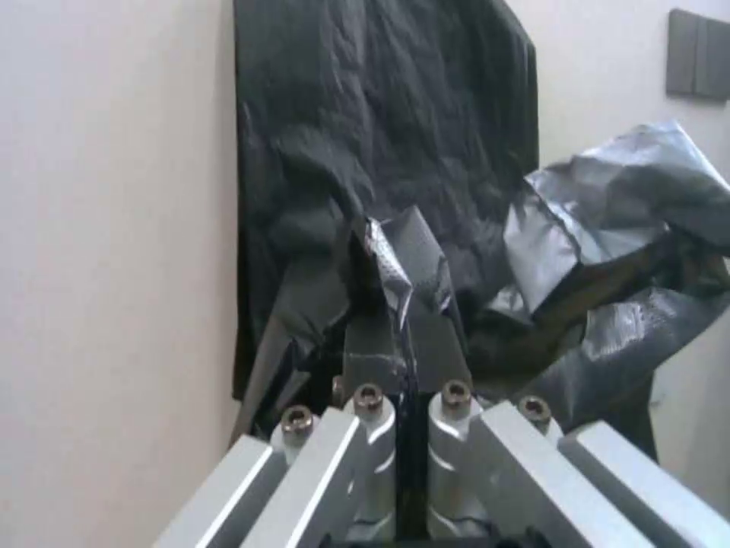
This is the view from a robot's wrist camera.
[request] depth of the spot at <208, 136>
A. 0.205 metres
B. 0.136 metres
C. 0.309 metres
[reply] C
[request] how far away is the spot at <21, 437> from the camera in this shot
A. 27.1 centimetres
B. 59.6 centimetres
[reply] A
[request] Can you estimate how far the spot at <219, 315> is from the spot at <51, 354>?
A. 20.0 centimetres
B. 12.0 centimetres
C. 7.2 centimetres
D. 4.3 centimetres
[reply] B
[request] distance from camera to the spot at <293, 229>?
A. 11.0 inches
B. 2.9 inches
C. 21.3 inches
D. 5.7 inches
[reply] A
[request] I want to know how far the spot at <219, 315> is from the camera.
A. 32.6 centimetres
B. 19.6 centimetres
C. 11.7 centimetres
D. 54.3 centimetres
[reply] A
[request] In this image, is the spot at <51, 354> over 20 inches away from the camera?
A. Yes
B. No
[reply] B
